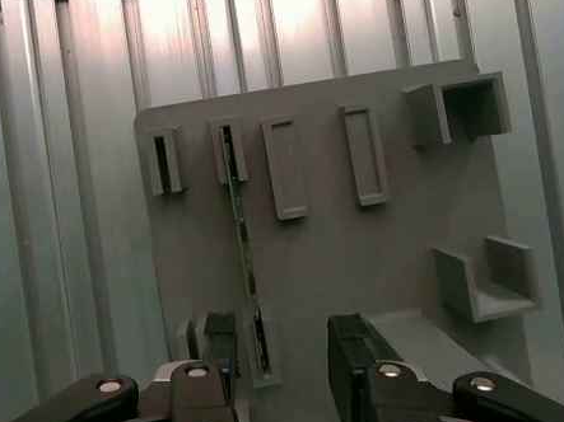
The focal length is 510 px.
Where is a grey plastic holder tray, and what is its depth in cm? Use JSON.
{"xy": [373, 204], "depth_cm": 28.3}
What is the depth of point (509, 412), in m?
0.096
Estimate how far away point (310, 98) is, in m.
0.295
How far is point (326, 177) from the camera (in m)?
0.293
